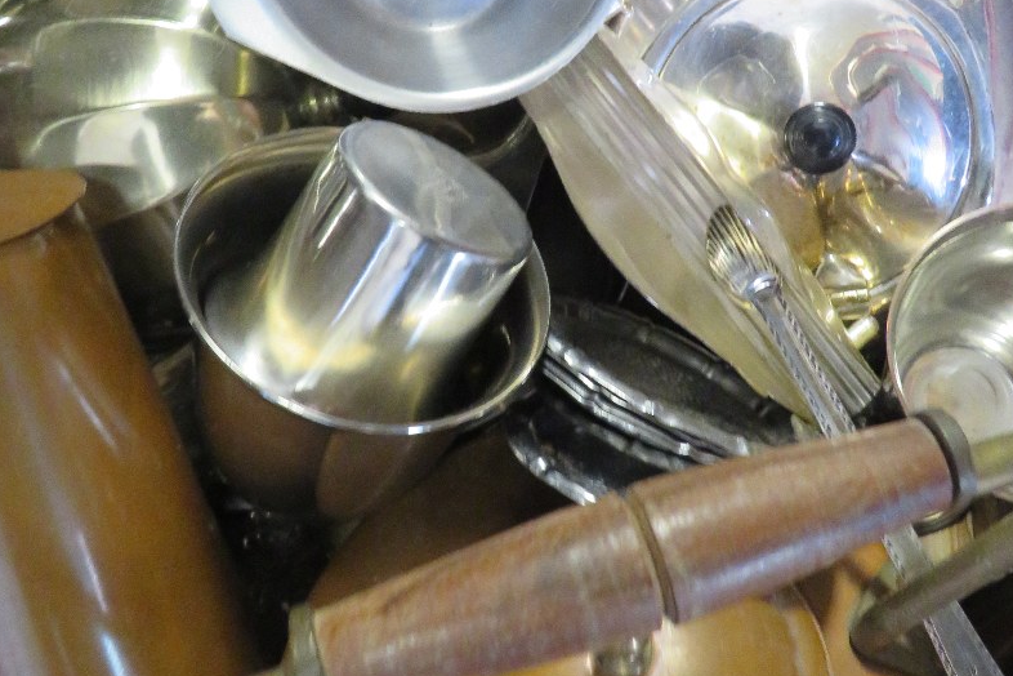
Prompt: Quick one: is the stainless steel cup @ 288,425 under 18 cm wide? Return JSON.
Response: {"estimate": true}

Prompt: Range to the stainless steel cup @ 288,425 in cm? Return JSON.
Response: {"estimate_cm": 40.8}

